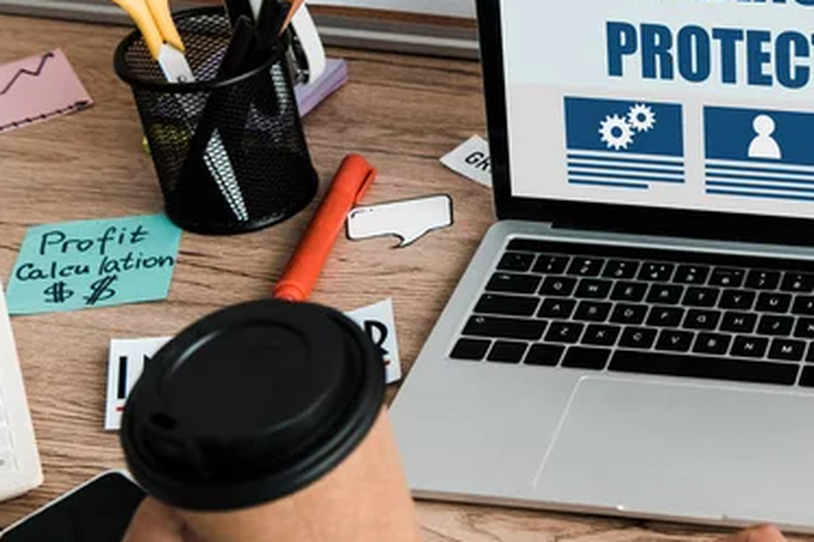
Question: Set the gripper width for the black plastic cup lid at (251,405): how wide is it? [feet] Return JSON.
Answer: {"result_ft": 0.3}

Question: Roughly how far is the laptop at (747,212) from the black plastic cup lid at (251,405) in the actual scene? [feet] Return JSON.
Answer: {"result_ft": 1.3}

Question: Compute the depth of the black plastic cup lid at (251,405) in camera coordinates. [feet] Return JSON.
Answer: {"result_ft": 3.1}

